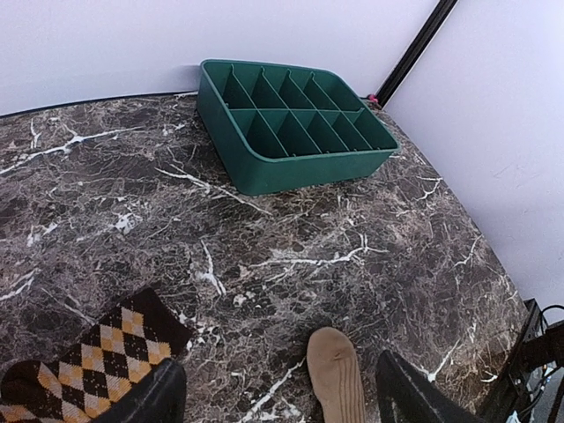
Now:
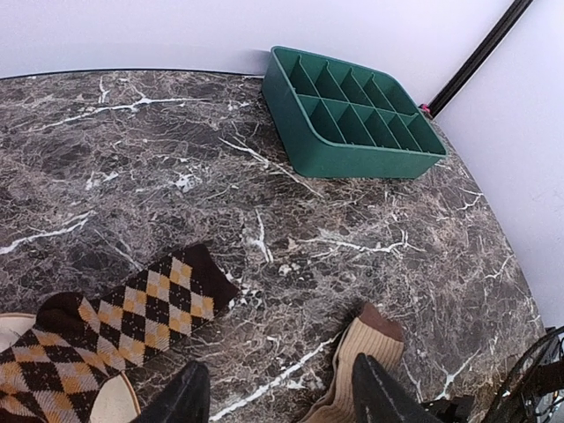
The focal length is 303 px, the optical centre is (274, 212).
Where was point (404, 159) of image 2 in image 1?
[353, 160]
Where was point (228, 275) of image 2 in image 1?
[181, 315]
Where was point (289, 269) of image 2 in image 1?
[244, 298]
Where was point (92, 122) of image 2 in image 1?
[26, 171]
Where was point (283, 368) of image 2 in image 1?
[253, 402]
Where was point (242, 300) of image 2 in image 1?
[200, 340]
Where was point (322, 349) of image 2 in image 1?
[290, 375]
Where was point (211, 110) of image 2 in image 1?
[146, 139]
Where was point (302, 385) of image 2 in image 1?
[276, 415]
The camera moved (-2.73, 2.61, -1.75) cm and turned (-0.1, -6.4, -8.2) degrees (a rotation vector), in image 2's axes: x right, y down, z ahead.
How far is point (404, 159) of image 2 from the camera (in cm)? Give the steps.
In image 1: (353, 160)
Lens distortion: too large to triangulate
Depth by eye ~ 44.6 cm
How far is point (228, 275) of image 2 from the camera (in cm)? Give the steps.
In image 1: (181, 315)
Lens distortion: too large to triangulate
Depth by eye ~ 31.6 cm
